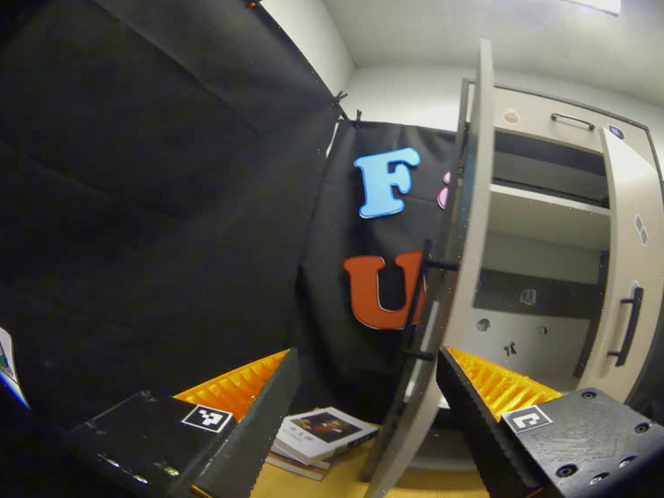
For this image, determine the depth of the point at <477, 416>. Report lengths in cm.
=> 7.9 centimeters.
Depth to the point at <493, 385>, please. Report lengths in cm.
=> 9.5 centimeters.
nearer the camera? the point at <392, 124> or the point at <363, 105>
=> The point at <392, 124>.
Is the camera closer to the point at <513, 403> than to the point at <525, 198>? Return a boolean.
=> True
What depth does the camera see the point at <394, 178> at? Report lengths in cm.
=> 101.2 centimeters.
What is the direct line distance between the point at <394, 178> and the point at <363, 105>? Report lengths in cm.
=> 105.9 centimeters.
